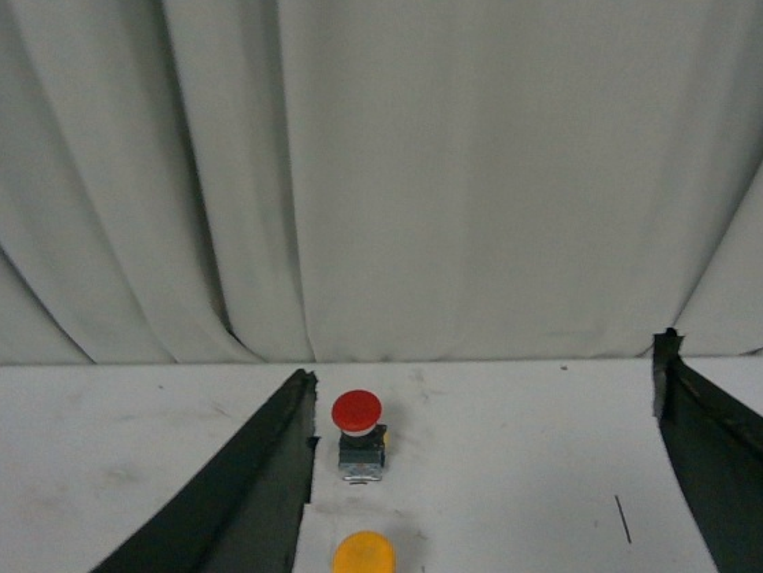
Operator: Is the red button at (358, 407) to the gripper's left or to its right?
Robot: left
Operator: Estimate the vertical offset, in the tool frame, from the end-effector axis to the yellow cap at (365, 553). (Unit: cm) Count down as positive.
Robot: 24.6
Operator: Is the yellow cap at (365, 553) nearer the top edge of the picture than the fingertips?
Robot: no
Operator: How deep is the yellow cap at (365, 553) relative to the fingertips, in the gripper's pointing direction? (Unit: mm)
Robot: 113
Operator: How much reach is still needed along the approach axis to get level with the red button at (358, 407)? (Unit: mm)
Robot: 217
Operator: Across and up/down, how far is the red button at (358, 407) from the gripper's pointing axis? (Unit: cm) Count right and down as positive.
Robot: -5.2, 23.5
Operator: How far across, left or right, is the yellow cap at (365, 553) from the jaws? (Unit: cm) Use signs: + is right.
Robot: -3.8
